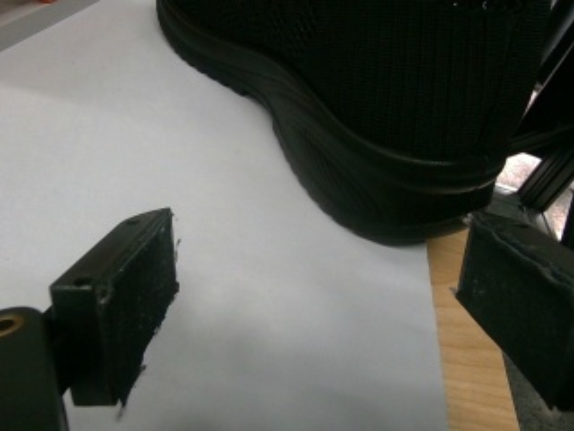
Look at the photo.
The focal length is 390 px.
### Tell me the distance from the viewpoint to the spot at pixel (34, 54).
21.6 cm.

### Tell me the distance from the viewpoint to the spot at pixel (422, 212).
15.5 cm.

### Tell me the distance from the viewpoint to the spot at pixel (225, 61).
21.7 cm.

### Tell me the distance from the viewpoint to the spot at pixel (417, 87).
13.8 cm.

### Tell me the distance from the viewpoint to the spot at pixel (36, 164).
16.1 cm.

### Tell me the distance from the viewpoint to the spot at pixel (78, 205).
15.1 cm.

